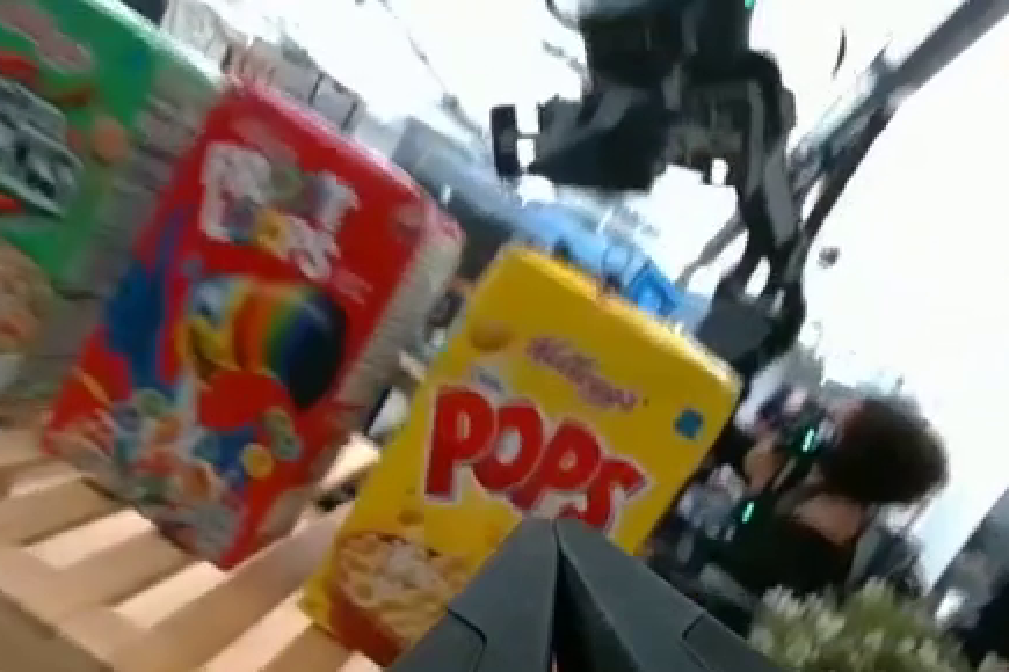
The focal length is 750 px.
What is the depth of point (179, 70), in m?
0.210
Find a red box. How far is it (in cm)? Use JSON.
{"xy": [295, 253], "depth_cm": 19.6}
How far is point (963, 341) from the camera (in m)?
3.687
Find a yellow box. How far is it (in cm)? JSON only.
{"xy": [574, 402], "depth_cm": 19.3}
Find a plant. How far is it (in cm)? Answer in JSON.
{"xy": [868, 647], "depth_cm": 51.4}
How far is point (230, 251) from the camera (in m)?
0.197
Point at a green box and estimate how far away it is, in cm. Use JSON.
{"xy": [45, 105], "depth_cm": 20.8}
